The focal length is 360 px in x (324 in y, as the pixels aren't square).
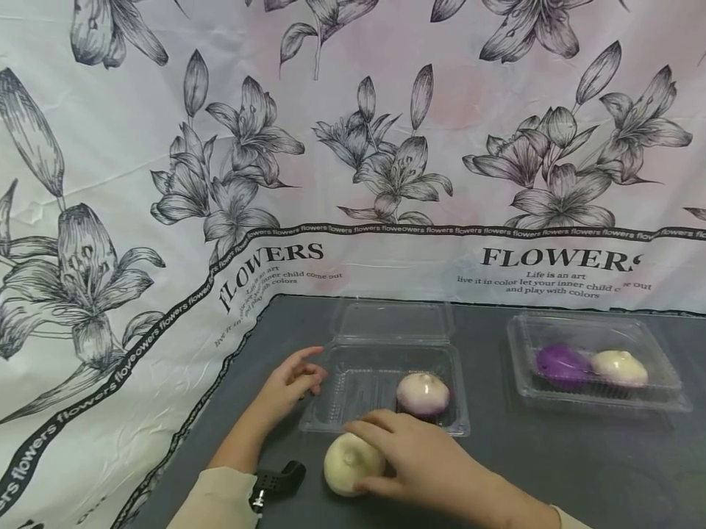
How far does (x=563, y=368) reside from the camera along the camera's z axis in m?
0.529

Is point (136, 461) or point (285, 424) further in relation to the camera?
point (285, 424)

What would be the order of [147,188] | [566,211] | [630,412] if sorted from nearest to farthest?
[147,188] < [630,412] < [566,211]

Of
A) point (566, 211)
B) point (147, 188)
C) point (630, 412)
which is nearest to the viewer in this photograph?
point (147, 188)

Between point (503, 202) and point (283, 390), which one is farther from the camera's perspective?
point (503, 202)

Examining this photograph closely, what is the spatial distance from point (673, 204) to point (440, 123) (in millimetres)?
435

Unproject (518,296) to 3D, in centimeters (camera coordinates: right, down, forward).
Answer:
(34.5, 7.4, 71.4)

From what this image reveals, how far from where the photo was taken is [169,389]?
1.606ft

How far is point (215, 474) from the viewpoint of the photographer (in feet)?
1.410

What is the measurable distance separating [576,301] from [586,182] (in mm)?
275

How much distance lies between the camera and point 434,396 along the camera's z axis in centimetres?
50.9

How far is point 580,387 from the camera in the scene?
54.1cm

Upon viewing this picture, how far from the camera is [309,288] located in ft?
2.638

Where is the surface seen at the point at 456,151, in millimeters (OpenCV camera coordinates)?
(176, -212, 591)

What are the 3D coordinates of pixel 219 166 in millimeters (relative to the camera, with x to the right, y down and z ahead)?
(-208, -170, 587)

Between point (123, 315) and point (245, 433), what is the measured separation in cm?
22.2

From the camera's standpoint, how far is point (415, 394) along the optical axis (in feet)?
1.683

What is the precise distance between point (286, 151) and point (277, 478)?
1.743 feet

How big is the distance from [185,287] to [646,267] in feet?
2.554

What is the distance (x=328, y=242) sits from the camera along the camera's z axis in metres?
0.737

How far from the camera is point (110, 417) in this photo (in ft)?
1.341

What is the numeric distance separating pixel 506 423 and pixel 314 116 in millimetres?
601
